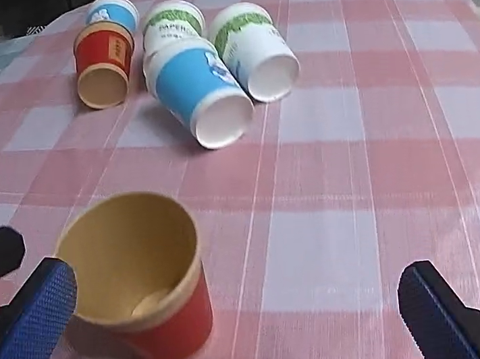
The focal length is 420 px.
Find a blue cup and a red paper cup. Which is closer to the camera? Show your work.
Blue cup: pixel (190, 80), depth ≈ 32.8 cm
Red paper cup: pixel (103, 46), depth ≈ 41.1 cm
Compare the depths: 32.8 < 41.1
Answer: blue cup
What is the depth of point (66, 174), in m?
0.35
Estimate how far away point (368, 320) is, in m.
0.21
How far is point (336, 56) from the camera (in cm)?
42.6
